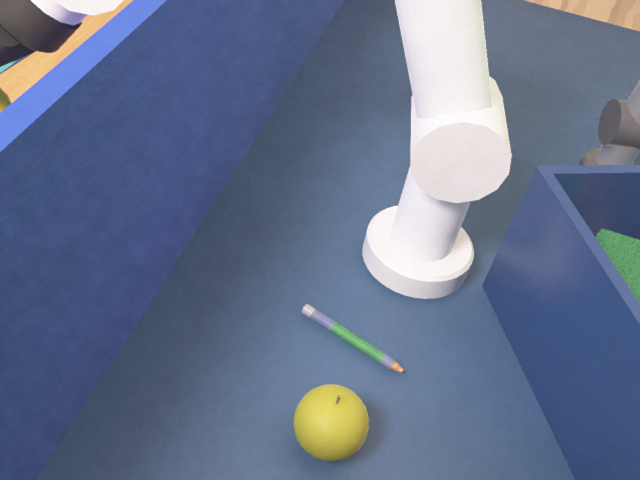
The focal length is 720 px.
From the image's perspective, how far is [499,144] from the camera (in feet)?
2.075

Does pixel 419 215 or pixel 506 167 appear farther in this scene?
pixel 419 215

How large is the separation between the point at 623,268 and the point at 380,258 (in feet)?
0.776

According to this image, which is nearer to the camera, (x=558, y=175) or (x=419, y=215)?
(x=558, y=175)

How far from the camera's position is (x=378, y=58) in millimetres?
1129

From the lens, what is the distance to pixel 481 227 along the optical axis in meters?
0.868

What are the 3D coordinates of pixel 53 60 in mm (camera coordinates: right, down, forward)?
(-937, -631, 2516)

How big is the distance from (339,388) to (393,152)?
43.3 centimetres

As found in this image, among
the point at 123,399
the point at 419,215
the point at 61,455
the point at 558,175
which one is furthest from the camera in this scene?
the point at 419,215

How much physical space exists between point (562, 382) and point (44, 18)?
1.860 ft

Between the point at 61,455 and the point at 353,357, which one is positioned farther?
the point at 353,357

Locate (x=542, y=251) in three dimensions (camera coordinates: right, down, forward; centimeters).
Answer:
(21.0, 1.1, 67.5)

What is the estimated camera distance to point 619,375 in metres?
0.572

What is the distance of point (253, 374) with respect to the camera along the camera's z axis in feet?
2.183

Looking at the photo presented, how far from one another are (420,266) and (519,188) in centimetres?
26.0

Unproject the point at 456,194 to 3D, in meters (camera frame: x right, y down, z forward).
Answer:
(0.129, -0.043, 0.675)

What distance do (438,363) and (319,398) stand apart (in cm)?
16.6

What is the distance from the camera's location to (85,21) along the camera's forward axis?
273.9 centimetres

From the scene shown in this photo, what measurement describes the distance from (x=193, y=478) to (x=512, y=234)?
38.7 cm

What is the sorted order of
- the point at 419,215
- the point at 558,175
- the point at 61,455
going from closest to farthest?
the point at 61,455
the point at 558,175
the point at 419,215

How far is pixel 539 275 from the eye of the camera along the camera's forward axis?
681 millimetres

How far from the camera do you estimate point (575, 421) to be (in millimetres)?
633

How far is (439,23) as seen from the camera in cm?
57.7
